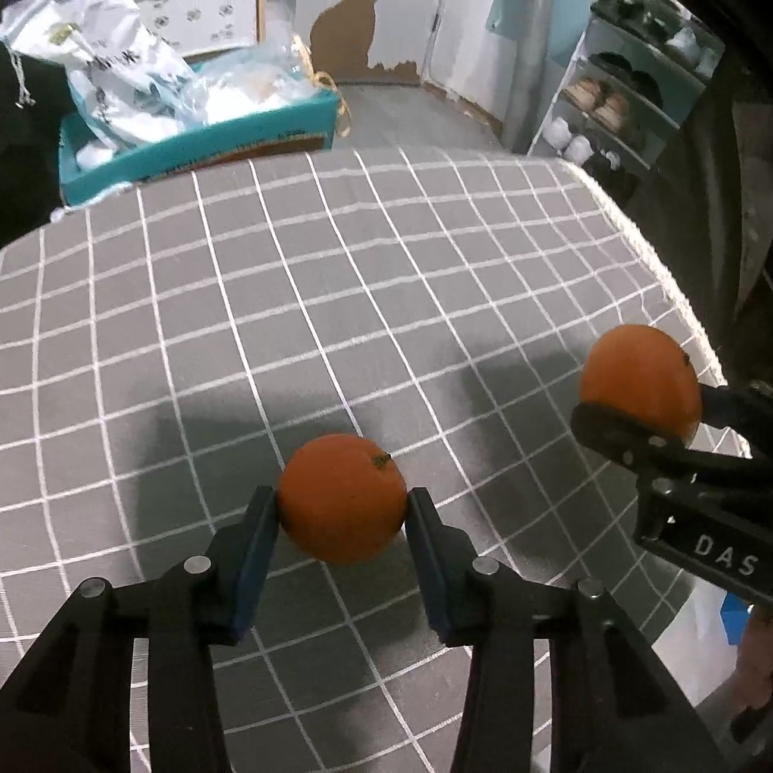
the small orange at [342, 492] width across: 3.9 centimetres
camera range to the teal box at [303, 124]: 35.2 centimetres
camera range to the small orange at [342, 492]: 10.4 centimetres
